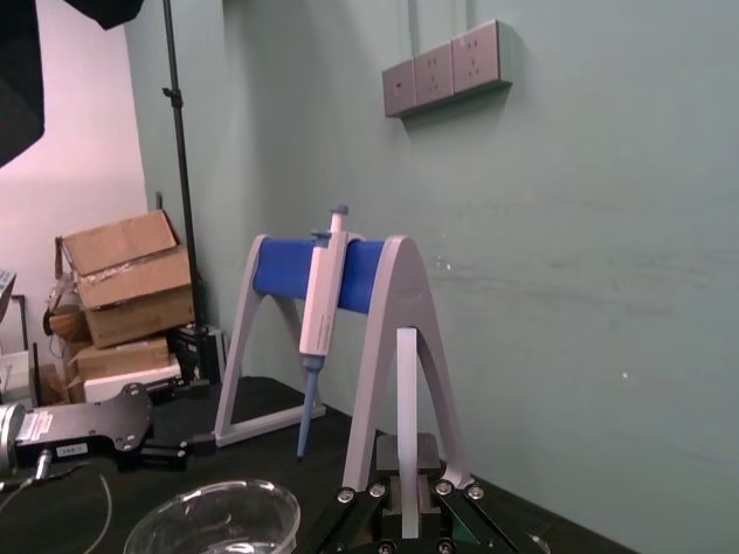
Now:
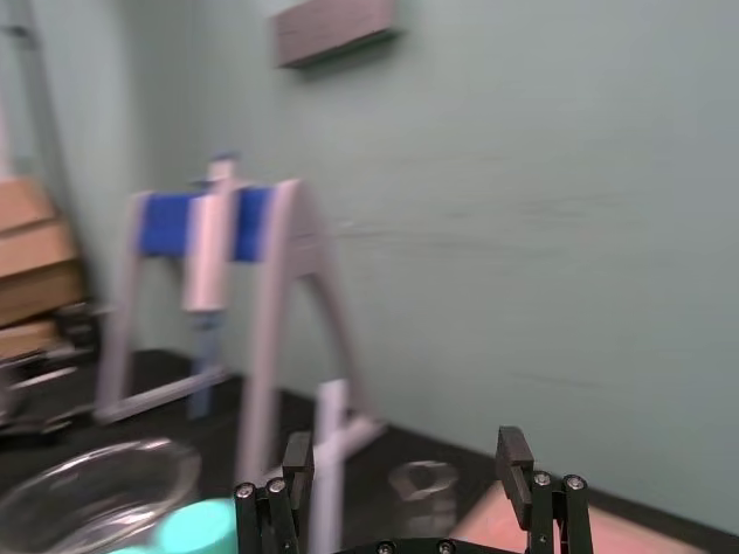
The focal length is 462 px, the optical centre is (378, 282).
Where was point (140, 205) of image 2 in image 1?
[258, 246]
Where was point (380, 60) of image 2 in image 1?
[486, 109]
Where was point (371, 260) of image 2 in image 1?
[468, 304]
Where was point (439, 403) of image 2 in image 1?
[533, 459]
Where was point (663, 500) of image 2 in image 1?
out of view
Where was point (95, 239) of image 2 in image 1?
[211, 266]
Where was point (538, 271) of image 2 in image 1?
[651, 329]
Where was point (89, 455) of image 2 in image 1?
[212, 487]
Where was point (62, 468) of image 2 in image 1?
[191, 495]
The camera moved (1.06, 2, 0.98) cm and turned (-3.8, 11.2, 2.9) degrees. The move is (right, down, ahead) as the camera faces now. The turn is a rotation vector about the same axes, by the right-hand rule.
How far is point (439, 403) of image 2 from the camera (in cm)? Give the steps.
Match in image 1: (533, 459)
Lens distortion: small
With the camera's turn undone = (533, 459) rotated by (3.8, -11.2, -2.9) degrees = (443, 412)
Disparity in y = 412 - 403 = 9 px, too small to triangulate
Depth ~ 80.6 cm
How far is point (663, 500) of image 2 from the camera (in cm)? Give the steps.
Match in image 1: out of view, so can't triangulate
Depth ~ 60.7 cm
